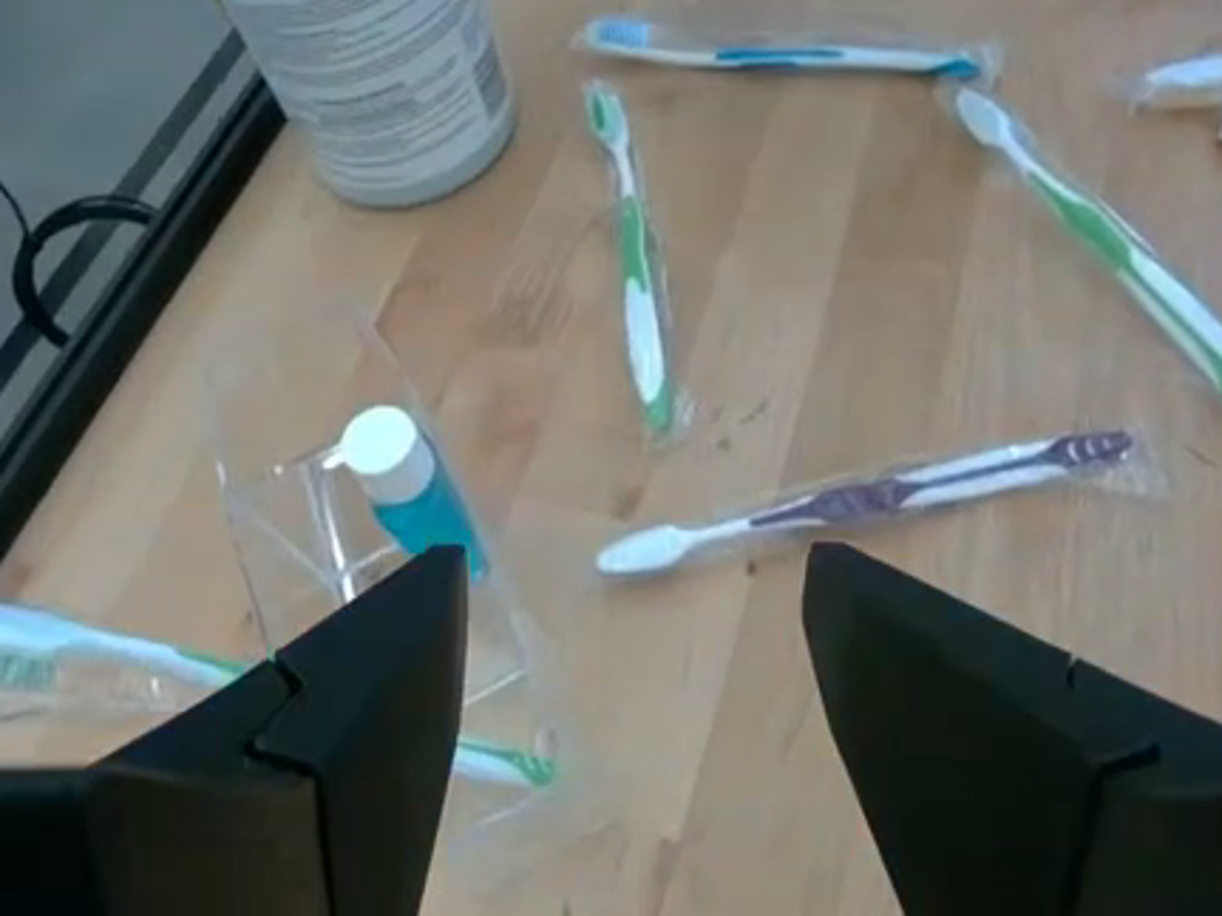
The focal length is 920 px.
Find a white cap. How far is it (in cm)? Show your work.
Pixel: (384, 449)
Edge pixels: (357, 414), (417, 493)
Span in pixels = sqrt((417 - 357)^2 + (493 - 414)^2) = 99 px
Real span: about 2.9 cm
Depth = focal length * real span / span in pixels = 920 * 2.9 / 99 = 26.9 cm
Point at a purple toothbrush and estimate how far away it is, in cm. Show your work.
Pixel: (982, 475)
Edge pixels: (598, 563), (1131, 439)
Span in pixels = sqrt((1131 - 598)^2 + (563 - 439)^2) = 547 px
Real span: about 18.7 cm
Depth = focal length * real span / span in pixels = 920 * 18.7 / 547 = 31.5 cm
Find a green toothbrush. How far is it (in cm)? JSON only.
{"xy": [1172, 304], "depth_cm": 32.3}
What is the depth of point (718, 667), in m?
0.30
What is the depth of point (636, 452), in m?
0.35
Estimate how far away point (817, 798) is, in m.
0.28
